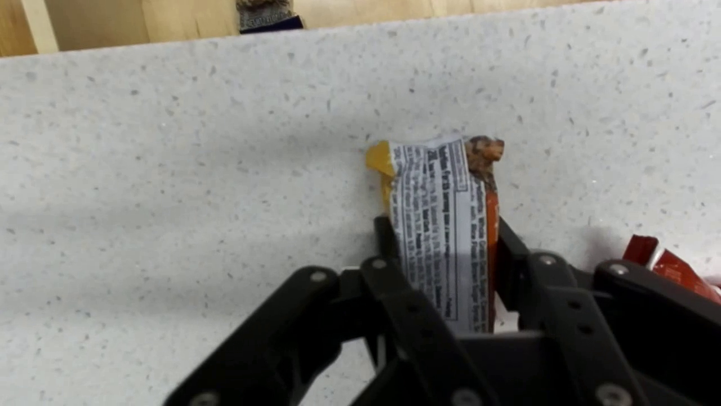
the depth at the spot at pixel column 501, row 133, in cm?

The spot at pixel column 501, row 133 sits about 15.7 centimeters away.

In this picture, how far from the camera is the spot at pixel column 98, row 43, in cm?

About 24.4 centimeters from the camera.

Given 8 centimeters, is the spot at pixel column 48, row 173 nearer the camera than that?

no

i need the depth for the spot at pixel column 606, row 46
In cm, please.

The camera is 14.6 centimeters from the spot at pixel column 606, row 46.

